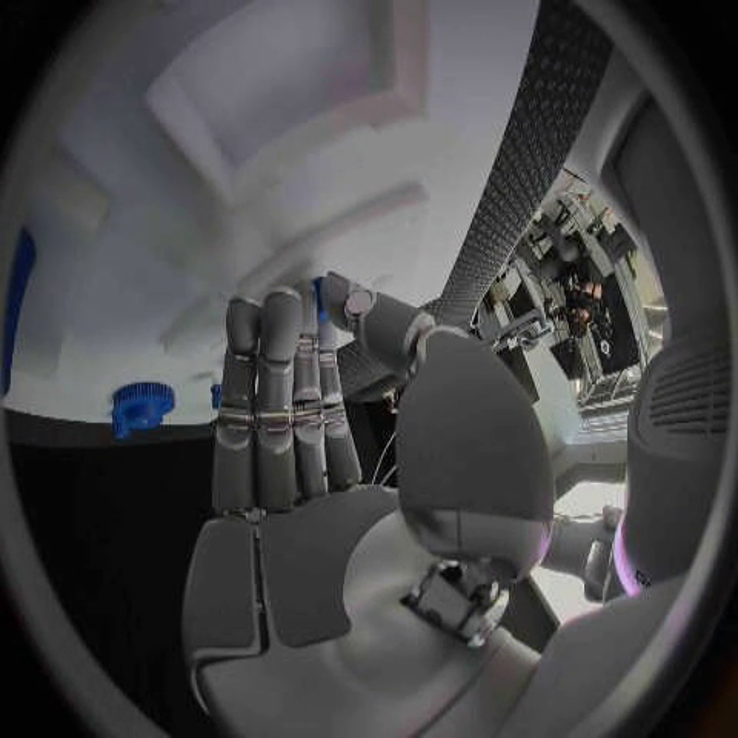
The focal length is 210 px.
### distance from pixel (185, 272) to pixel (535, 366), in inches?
157.4 in

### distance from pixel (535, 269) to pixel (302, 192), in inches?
107.4 in

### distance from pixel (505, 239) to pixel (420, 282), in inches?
4.4 in

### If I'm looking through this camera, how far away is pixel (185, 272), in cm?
7.3 cm

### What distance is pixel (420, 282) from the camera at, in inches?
7.6 in

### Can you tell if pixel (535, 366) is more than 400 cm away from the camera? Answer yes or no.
no

